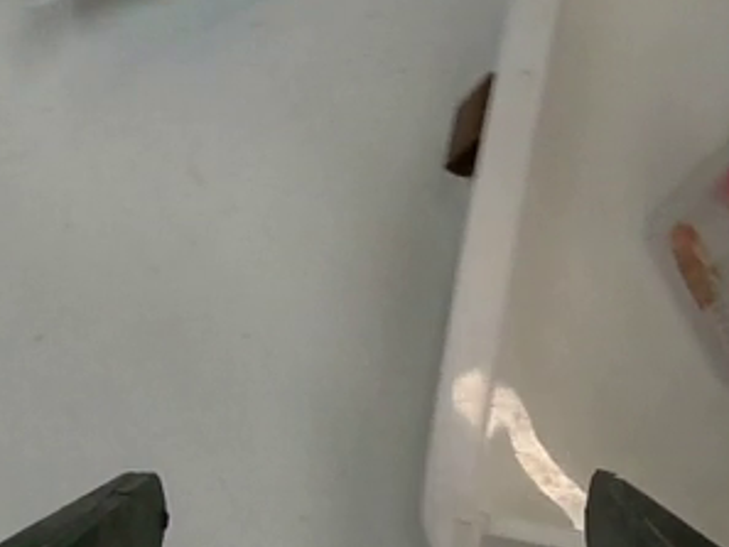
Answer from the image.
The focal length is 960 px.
Can you tell how far the spot at pixel [690, 155] is from the camera?
The camera is 336 mm from the spot at pixel [690, 155].
Pick the nearer of the spot at pixel [470, 533] and the spot at pixel [546, 337].
Pretty sure it's the spot at pixel [470, 533].
Tell me the distance from the camera to the spot at pixel [703, 148].
It's 336 mm away.
what depth is the spot at pixel [209, 266] at
Close to 339 mm.
how far is the spot at pixel [359, 508] from the spot at pixel [470, 533] in real life
Just about 79 mm.
